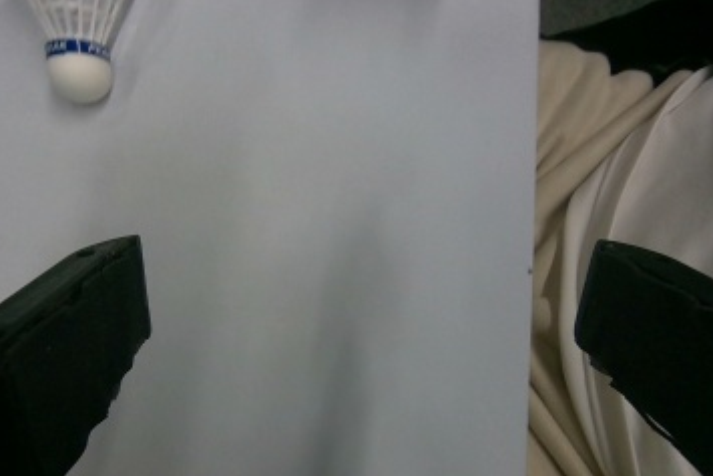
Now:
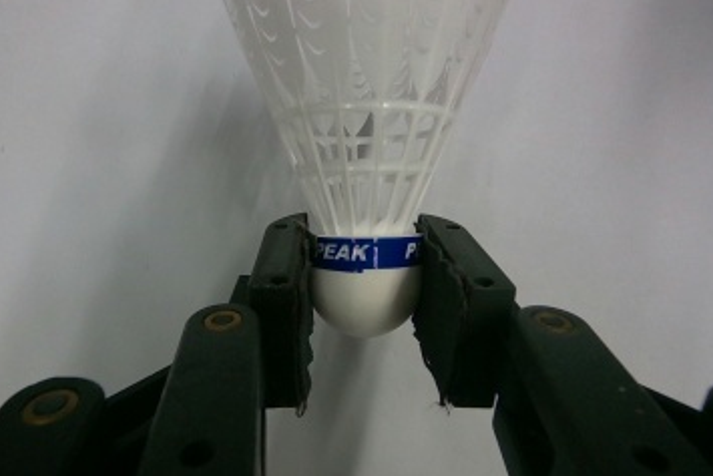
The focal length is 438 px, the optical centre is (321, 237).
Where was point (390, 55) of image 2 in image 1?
out of view
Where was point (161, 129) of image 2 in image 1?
out of view
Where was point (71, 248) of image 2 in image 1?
out of view
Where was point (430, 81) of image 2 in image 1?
out of view
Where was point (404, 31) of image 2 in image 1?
out of view
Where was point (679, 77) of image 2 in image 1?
out of view
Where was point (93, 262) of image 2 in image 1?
out of view
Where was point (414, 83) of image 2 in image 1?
out of view
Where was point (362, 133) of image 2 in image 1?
out of view
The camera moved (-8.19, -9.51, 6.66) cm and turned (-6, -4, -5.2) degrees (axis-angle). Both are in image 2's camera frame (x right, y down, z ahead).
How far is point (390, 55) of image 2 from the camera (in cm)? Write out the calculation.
Match in image 1: out of view, so can't triangulate
Depth ≈ 6.4 cm
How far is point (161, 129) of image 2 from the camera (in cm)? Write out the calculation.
Match in image 1: out of view, so can't triangulate
Depth ≈ 14.2 cm
